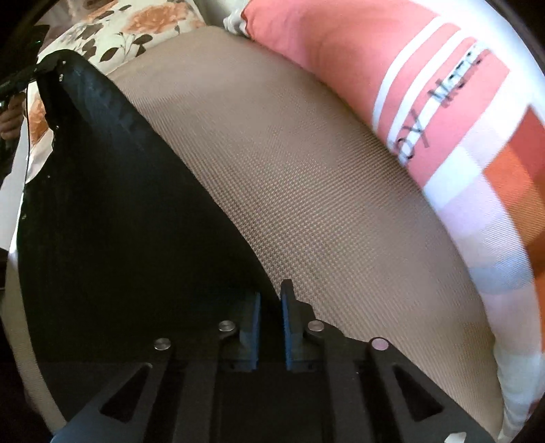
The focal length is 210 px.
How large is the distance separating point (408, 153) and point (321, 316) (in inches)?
6.12

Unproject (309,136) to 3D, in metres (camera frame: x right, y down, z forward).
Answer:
(0.041, -0.100, 0.206)

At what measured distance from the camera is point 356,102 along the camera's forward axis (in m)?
0.173

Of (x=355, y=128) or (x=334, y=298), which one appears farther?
(x=355, y=128)

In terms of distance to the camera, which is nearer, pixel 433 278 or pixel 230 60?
pixel 433 278

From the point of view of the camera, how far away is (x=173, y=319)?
140 millimetres

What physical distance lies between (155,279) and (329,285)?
140 mm

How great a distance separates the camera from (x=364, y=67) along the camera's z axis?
0.452 ft

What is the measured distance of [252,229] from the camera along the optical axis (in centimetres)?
17.9

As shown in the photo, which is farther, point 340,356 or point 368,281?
point 368,281

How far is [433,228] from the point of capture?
17.1cm

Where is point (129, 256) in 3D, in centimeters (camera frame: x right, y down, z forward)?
(-12.0, 2.1, 14.8)

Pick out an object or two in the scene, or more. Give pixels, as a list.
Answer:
- pants (112, 222)
- floral pillow (112, 30)

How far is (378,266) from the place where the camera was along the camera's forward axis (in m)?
0.165

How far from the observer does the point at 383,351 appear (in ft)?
0.202

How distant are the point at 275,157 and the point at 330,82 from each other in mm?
119

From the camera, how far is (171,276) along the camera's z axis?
14.9 cm

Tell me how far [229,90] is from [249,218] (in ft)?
0.634
